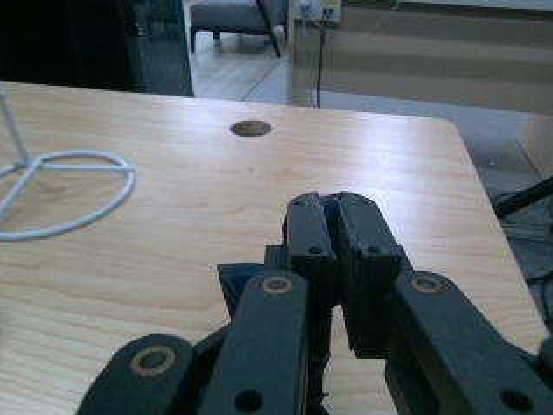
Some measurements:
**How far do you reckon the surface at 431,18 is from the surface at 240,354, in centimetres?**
approximately 152 centimetres

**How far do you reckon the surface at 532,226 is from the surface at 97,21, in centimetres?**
approximately 170 centimetres

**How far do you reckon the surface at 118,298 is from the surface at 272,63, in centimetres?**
approximately 291 centimetres

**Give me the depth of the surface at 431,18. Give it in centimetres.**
approximately 130 centimetres

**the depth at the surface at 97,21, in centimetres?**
approximately 133 centimetres

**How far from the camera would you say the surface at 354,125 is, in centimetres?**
approximately 47 centimetres

